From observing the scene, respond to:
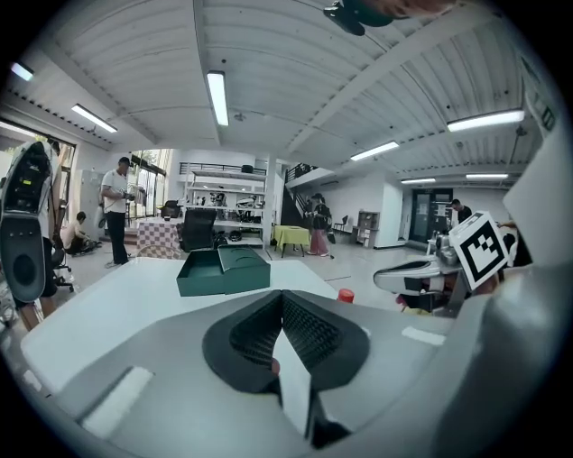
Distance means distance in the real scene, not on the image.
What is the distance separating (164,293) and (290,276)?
1.388 ft

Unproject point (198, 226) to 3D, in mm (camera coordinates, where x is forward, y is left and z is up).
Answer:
(1726, 1251, 27)

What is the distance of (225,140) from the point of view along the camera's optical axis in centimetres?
310.2

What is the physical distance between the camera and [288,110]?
6.572ft

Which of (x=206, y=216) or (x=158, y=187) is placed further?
(x=158, y=187)

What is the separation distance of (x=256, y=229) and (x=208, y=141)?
291.2cm

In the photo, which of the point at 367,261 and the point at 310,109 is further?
the point at 367,261

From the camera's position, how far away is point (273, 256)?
3.086m

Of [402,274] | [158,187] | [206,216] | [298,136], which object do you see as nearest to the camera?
[402,274]

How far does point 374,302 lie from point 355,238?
3.940 m

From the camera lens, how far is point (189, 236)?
165.1cm

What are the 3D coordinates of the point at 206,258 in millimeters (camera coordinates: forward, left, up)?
(536, 349, -130)

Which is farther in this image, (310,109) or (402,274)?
(310,109)

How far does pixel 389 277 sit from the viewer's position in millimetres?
169

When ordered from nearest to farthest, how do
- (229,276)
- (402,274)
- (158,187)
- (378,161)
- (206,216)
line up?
(402,274), (229,276), (206,216), (378,161), (158,187)

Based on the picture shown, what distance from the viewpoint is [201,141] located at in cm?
294.7

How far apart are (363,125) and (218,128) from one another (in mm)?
3107

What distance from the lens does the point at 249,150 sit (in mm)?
3421

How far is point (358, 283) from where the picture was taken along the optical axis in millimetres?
2112

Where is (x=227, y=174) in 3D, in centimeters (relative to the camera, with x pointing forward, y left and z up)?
(303.9, 143.5, 133.9)

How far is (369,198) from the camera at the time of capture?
4627 mm

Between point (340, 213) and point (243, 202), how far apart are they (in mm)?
4277

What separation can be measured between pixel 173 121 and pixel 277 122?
2.316 meters
